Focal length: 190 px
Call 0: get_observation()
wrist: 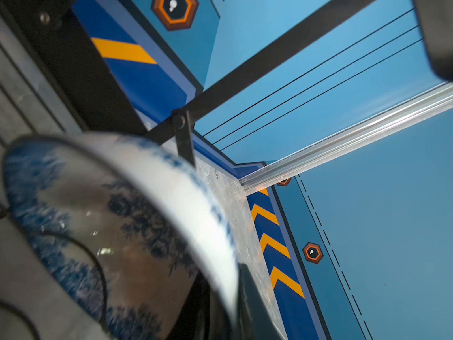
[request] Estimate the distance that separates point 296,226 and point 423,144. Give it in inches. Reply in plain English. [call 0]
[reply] Roughly 13.4 inches in a straight line.
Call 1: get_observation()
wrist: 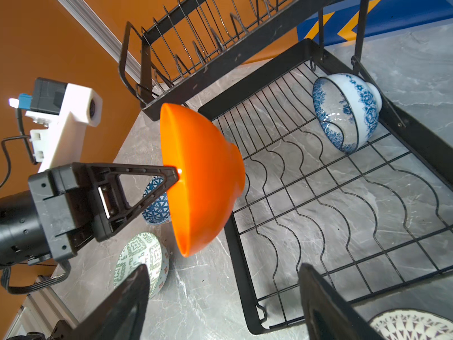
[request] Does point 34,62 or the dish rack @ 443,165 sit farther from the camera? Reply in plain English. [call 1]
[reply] point 34,62
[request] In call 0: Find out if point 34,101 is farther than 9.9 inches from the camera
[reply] No.
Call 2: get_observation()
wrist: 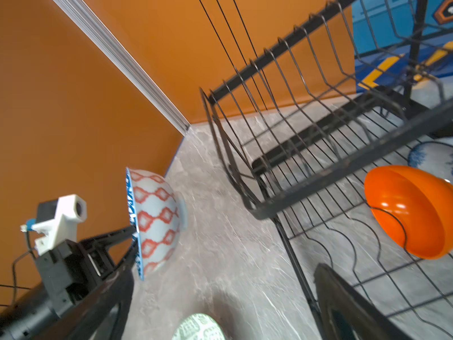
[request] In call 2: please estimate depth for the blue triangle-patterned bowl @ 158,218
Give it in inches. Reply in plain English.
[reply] Somewhere near 7.0 inches.
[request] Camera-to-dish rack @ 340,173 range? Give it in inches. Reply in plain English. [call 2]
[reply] Maybe 5.3 inches.
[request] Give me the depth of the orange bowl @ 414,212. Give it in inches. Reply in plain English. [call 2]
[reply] The camera is 10.1 inches from the orange bowl @ 414,212.
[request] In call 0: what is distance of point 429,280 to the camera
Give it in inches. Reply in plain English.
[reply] 15.3 inches or so.
